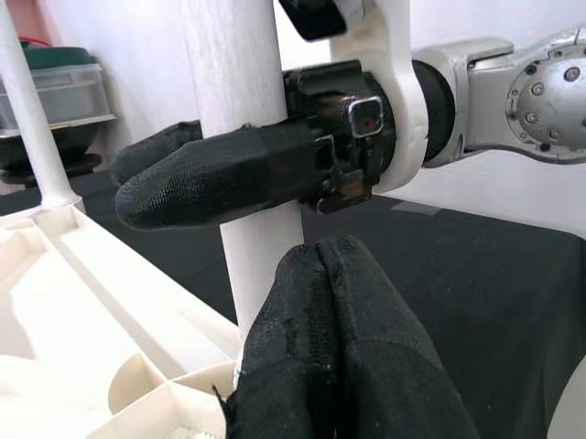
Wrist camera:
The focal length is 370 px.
Prompt: Checking: how far is the spot at (515, 411) from my camera right now? No need to be exact.
Response: Seen from the camera, the spot at (515, 411) lies at a depth of 228 millimeters.

Prompt: Find the depth of the spot at (159, 287). No need to be exact.
Response: The spot at (159, 287) sits 317 millimeters from the camera.

Prompt: Identify whichever of the spot at (305, 86) and the spot at (564, 215) lies farther from the camera.
Response: Of the spot at (305, 86) and the spot at (564, 215), the one with the larger depth is the spot at (564, 215).

Prompt: depth of the spot at (424, 110)
No need to be exact.
Response: The distance from the camera to the spot at (424, 110) comes out to 149 millimeters.

Prompt: Of the two, the spot at (212, 142) and the spot at (342, 155), which one is farther back?
Response: Comparing how far the spot at (212, 142) and the spot at (342, 155) are from the camera, the farther is the spot at (342, 155).

Prompt: What's the distance between the spot at (305, 86) and the spot at (515, 411)? No need to be exact.
Response: The Euclidean distance from the spot at (305, 86) to the spot at (515, 411) measures 230 millimeters.

Prompt: how far the spot at (159, 287) from the spot at (212, 142)
No need to be exact.
Response: The real-world distance between the spot at (159, 287) and the spot at (212, 142) is approximately 246 millimeters.

